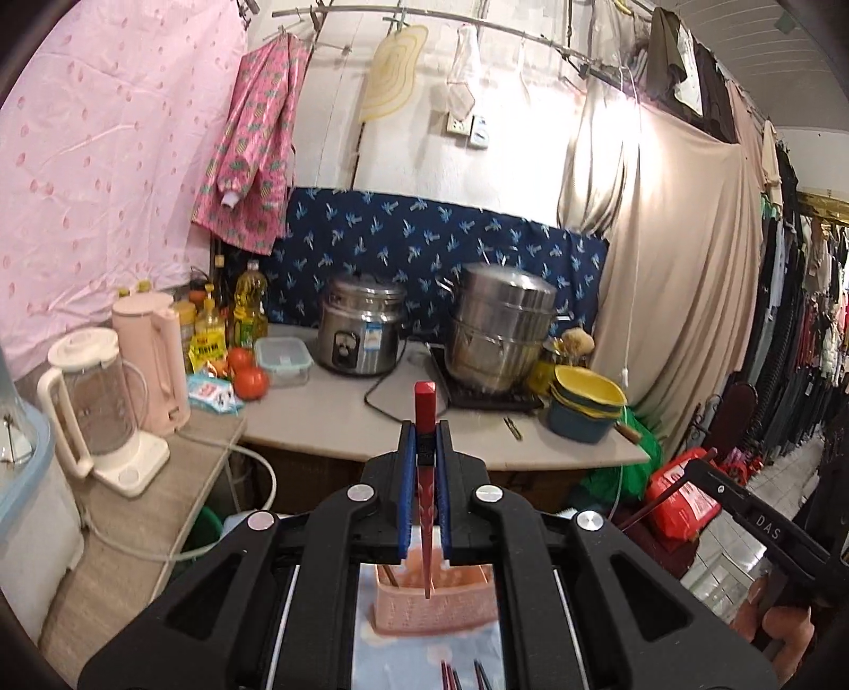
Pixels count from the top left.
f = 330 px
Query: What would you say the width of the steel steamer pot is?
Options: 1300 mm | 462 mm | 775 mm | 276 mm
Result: 276 mm
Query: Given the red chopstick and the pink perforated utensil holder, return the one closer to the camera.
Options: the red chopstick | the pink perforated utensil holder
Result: the red chopstick
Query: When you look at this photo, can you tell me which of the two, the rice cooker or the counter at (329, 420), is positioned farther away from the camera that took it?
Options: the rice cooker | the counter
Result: the rice cooker
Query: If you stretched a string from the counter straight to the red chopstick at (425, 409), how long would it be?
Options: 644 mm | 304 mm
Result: 644 mm
